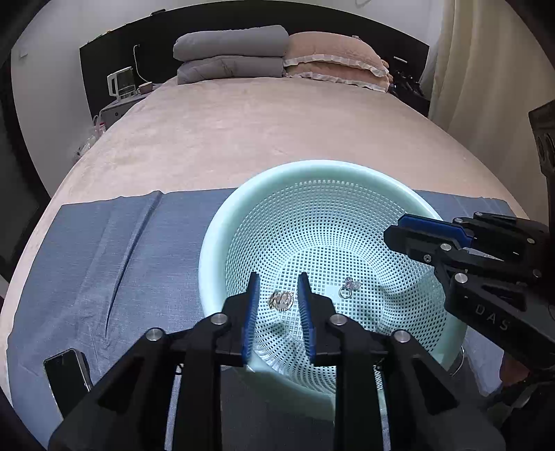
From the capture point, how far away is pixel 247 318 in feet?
0.269

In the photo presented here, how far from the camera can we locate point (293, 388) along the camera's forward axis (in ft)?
0.284

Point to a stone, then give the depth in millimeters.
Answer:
(349,287), 190 millimeters

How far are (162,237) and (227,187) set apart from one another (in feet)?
0.365

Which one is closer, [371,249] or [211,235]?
[211,235]

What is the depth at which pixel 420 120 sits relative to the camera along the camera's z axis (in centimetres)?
72.3

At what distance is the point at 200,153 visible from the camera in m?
0.353

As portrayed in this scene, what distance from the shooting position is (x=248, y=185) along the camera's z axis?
170mm

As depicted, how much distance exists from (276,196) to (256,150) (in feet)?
0.648

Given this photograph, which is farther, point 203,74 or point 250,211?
point 203,74

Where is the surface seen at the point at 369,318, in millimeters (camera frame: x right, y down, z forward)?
(87, 88, 174)

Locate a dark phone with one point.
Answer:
(66,377)

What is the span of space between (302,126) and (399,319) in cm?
43.0

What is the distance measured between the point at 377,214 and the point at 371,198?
0.059ft

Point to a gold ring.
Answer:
(281, 299)

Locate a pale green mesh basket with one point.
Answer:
(221, 235)

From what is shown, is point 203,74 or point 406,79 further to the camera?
point 406,79

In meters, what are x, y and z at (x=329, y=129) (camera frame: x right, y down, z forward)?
(0.121, -0.219, 0.447)

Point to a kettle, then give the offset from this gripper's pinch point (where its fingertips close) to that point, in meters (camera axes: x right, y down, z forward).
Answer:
[120, 83], offset (-1.038, -0.976, 0.751)

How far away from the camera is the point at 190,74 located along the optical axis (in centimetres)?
84.7

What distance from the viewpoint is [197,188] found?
11.18 inches

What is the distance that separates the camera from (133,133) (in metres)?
0.440

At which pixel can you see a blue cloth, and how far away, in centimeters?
(104, 249), 20.2 centimeters
